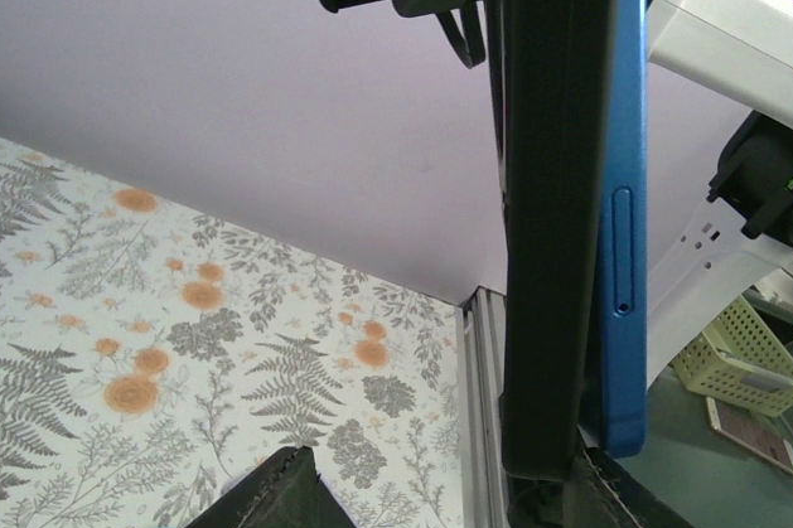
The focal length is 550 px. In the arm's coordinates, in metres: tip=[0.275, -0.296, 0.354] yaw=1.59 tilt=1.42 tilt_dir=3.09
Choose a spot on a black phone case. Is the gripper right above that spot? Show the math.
Black phone case: pixel (550, 231)
Spot straight below the gripper: (441, 476)
Gap right in the image ≈ -0.004 m
Gap up in the image ≈ 0.008 m
Image right, in the arm's axes = (cos(yaw), sin(yaw)) = (cos(1.59), sin(1.59)) = (-0.019, 1.000)
Image up, in the arm's axes = (-sin(yaw), cos(yaw)) = (-1.000, -0.019)
Move = gap right × image right + gap up × image up = -0.004 × (-0.019, 1.000) + 0.008 × (-1.000, -0.019) = (-0.008, -0.004) m
New position = tip + move = (0.275, -0.296) + (-0.008, -0.004) = (0.267, -0.300) m
Distance to move = √((-0.008)² + (-0.004)²) = 0.009 m
Lined up (within 0.02 m)? 0.009 < 0.02, so yes
